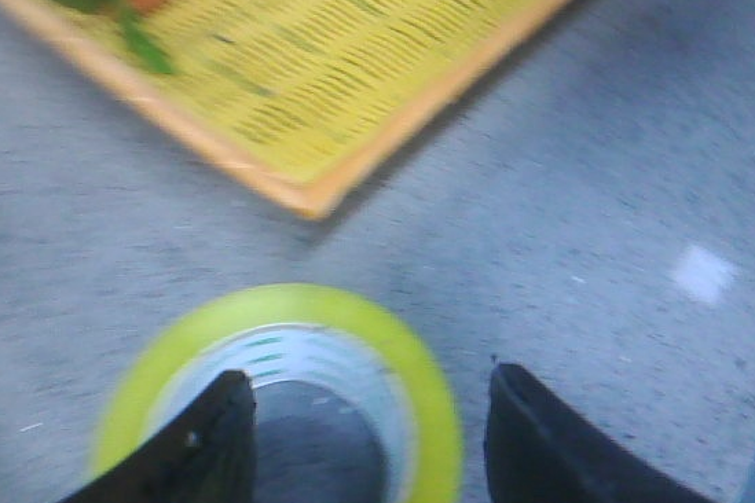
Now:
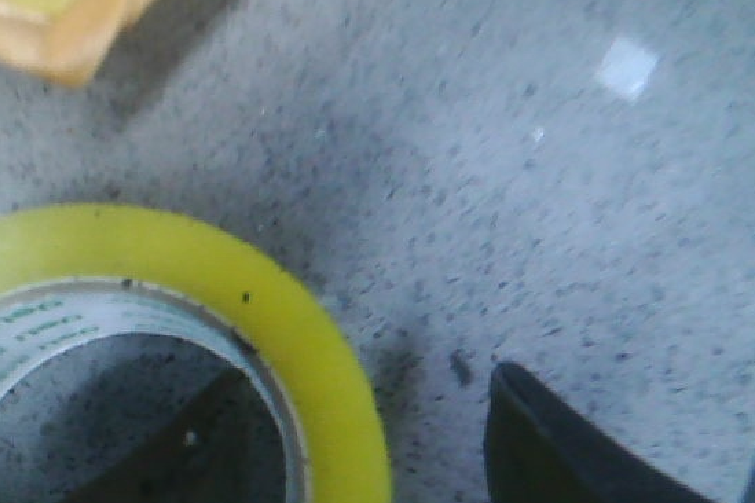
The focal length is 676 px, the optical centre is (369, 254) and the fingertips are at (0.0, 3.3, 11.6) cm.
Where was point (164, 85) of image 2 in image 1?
[334, 232]
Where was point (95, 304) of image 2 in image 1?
[294, 344]
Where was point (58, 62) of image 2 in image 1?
[312, 207]
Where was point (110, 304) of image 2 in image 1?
[305, 345]
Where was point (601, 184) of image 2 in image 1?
[622, 318]
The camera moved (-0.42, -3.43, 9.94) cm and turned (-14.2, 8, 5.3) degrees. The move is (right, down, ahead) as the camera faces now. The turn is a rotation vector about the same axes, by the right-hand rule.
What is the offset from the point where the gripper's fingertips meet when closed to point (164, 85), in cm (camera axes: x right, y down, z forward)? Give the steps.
In image 1: (334, 232)
Lens distortion: small
With the camera's turn undone = (334, 232) rotated by (14.2, -8, -5.3) degrees = (224, 65)
Disparity in x = 224 - 164 = 60 px
Pixels from centre = 224 - 369 = -145 px
Depth = (focal length × move right - pixels from centre × move ahead) / disparity = (676 × (-0.42) - (-145) × 9.94) / 60 = (-283.92 - (-1441.3)) / 60 = 1157.38 / 60 = 19.3 cm
Right of the camera = (x - centre x) × depth / focal length = (164 - 369) × 19.3 / 676 = -5.9 cm
Down from the camera = (y - centre y) × depth / focal length = (85 - 254) × 19.3 / 676 = -4.8 cm
From the fingertips = (right, down, depth) - fingertips = (-5.9, -4.8, 19.3) - (0.0, 3.3, 11.6) = (-5.9, -8.1, 7.7) cm
Would closing now pinch that exact spot? no
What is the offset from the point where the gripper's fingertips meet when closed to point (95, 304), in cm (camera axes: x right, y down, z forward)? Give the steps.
In image 1: (294, 344)
Lens distortion: small
With the camera's turn undone = (294, 344) rotated by (14.2, -8, -5.3) degrees = (197, 187)
Disparity in y = 187 - 304 = -117 px
Pixels from centre = 187 - 254 = -67 px
Depth = (focal length × move down - pixels from centre × move ahead) / disparity = (676 × (-3.43) - (-67) × 9.94) / (-117) = (-2318.68 - (-665.98)) / (-117) = -1652.7 / (-117) = 14.1 cm
Right of the camera = (x - centre x) × depth / focal length = (95 - 369) × 14.1 / 676 = -5.7 cm
Down from the camera = (y - centre y) × depth / focal length = (304 - 254) × 14.1 / 676 = 1.0 cm
From the fingertips = (right, down, depth) - fingertips = (-5.7, 1.0, 14.1) - (0.0, 3.3, 11.6) = (-5.7, -2.3, 2.5) cm
Would closing now pinch that exact spot? no
